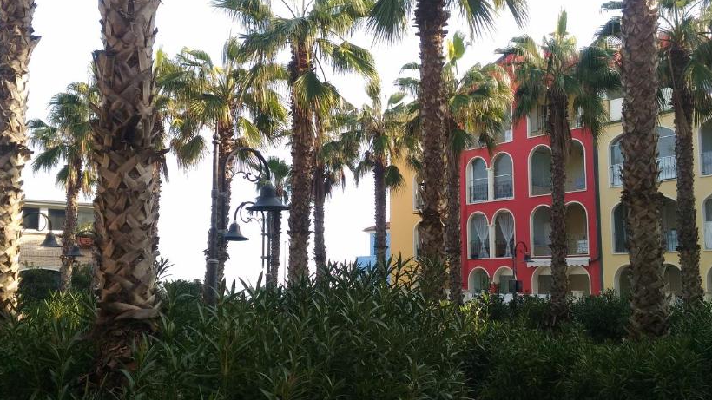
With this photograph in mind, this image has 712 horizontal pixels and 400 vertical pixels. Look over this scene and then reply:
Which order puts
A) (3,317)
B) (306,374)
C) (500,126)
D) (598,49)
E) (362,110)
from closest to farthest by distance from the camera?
(306,374) → (3,317) → (598,49) → (500,126) → (362,110)

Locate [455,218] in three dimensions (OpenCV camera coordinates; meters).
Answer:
(2.97, 0.54, 20.40)

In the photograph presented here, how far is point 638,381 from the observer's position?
8345 mm

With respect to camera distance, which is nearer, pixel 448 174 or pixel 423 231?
pixel 423 231

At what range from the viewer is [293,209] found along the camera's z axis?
1806cm

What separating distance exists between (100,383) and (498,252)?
32.7 metres

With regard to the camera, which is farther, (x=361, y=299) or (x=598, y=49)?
(x=598, y=49)

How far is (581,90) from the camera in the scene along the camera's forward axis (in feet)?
63.0

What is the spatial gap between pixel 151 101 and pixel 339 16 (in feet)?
43.1

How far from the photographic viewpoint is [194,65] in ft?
78.4

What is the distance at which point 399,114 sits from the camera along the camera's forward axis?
26.6 m

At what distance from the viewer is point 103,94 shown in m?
5.20

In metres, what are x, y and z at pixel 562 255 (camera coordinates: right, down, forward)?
(5.71, 1.54, 18.93)

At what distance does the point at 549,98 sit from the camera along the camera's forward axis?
19.8m

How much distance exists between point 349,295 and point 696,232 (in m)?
14.0

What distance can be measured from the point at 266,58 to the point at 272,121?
602cm

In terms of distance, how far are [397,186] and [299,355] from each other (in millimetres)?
24796

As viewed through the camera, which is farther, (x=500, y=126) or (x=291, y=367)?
(x=500, y=126)

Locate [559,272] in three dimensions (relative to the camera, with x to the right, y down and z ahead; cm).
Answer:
(557, 197, 1868)

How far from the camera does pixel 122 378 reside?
477 cm

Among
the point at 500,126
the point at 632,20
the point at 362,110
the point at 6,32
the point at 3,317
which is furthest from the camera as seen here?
the point at 362,110

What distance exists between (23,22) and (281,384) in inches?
268

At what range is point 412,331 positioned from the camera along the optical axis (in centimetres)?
510
